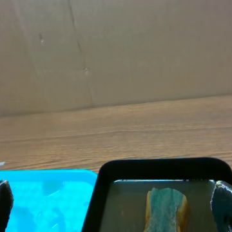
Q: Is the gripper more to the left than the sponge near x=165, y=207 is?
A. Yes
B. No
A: A. Yes
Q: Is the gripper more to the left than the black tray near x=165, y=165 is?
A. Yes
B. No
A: A. Yes
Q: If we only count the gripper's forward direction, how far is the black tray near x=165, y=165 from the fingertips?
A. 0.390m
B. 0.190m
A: B. 0.190m
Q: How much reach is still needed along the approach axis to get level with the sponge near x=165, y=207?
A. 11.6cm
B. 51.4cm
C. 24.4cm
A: A. 11.6cm
